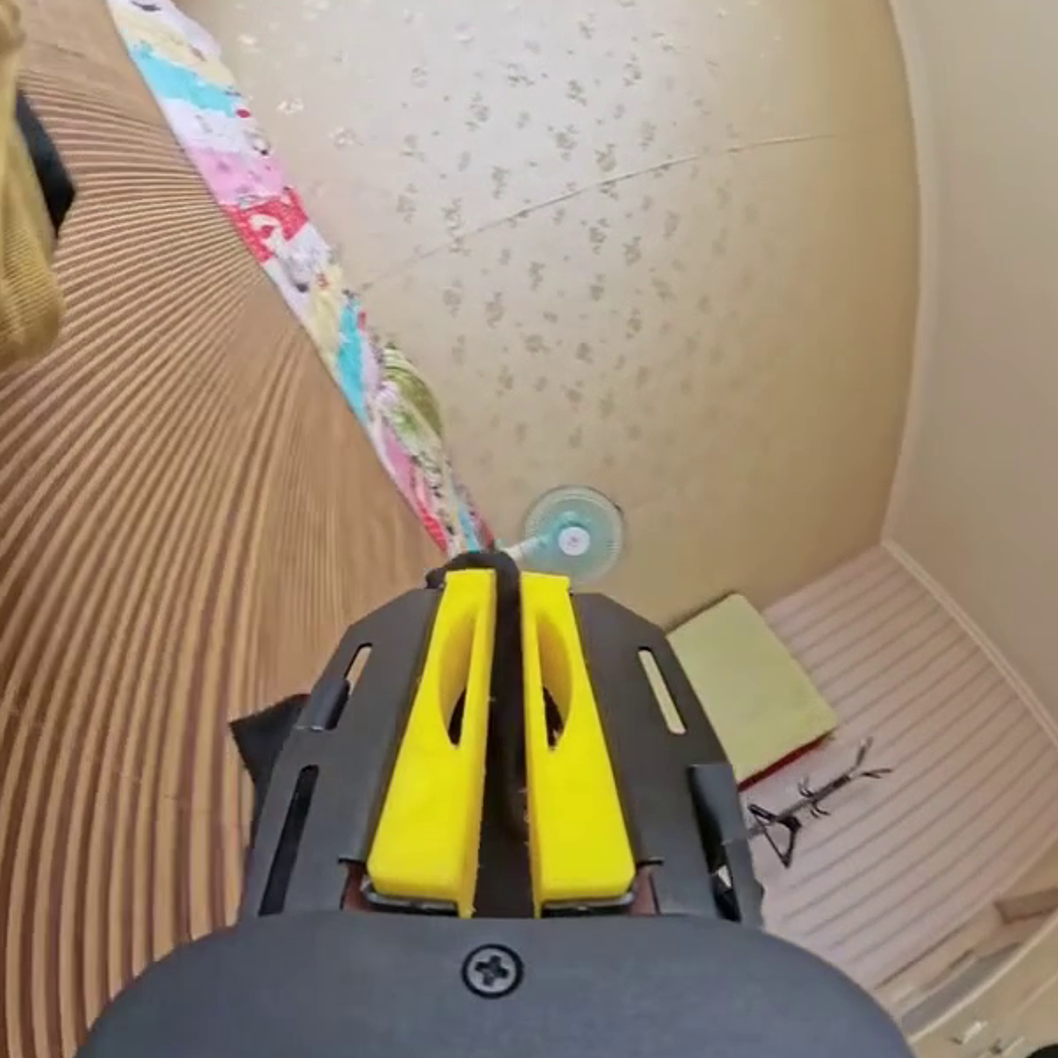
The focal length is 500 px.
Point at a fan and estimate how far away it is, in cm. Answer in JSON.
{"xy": [570, 529], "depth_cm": 230.6}
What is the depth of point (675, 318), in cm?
210.3
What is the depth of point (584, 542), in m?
2.31
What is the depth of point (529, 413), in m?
2.27
